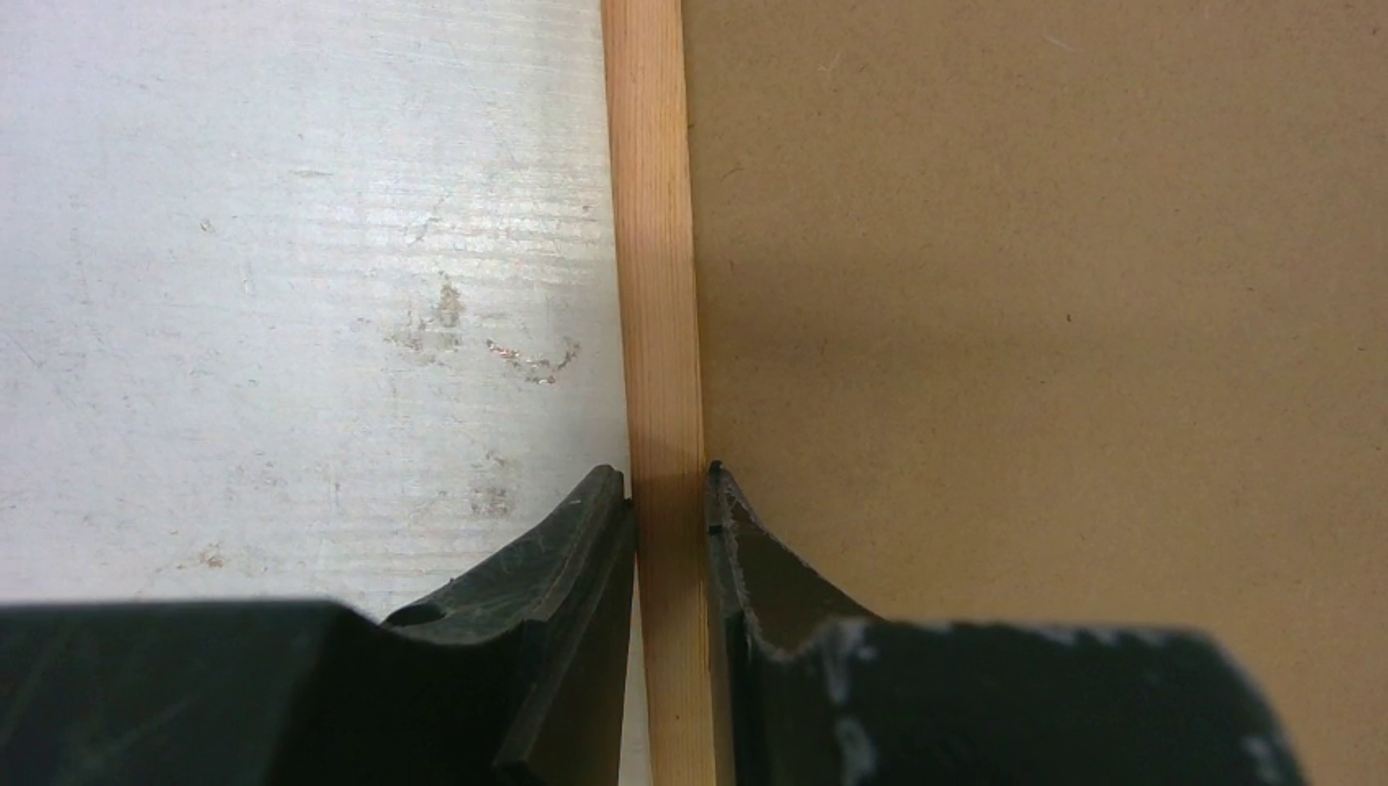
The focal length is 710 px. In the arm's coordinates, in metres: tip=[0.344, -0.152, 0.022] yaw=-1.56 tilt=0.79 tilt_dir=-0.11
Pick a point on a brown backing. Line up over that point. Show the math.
Brown backing: at (1043, 197)
Going straight down, the gripper lands at: (665, 482)
Error right in the image ≈ 0.081 m
Error up in the image ≈ 0.060 m
Image right, in the arm's axes = (cos(yaw), sin(yaw)) = (cos(-1.56), sin(-1.56)) = (0.011, -1.000)
Image up, in the arm's axes = (-sin(yaw), cos(yaw)) = (1.000, 0.011)
Move = error right × image right + error up × image up = 0.081 × (0.011, -1.000) + 0.060 × (1.000, 0.011) = (0.061, -0.080) m
Goal = tip + move = (0.344, -0.152) + (0.061, -0.080) = (0.405, -0.232) m
Distance to move = √(0.061² + (-0.080)²) = 0.101 m
Lined up before moving (within 0.02 m)? 0.101 ≥ 0.02, so no
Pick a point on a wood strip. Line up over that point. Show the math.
Wood strip: at (652, 295)
Going straight down, the gripper lands at: (665, 482)
Error right in the image ≈ -0.003 m
Error up in the image ≈ 0.039 m
Image right, in the arm's axes = (cos(yaw), sin(yaw)) = (cos(-1.56), sin(-1.56)) = (0.011, -1.000)
Image up, in the arm's axes = (-sin(yaw), cos(yaw)) = (1.000, 0.011)
Move = error right × image right + error up × image up = -0.003 × (0.011, -1.000) + 0.039 × (1.000, 0.011) = (0.039, 0.003) m
Goal = tip + move = (0.344, -0.152) + (0.039, 0.003) = (0.383, -0.149) m
Distance to move = √(0.039² + 0.003²) = 0.039 m
Lined up before moving (within 0.02 m)? 0.039 ≥ 0.02, so no
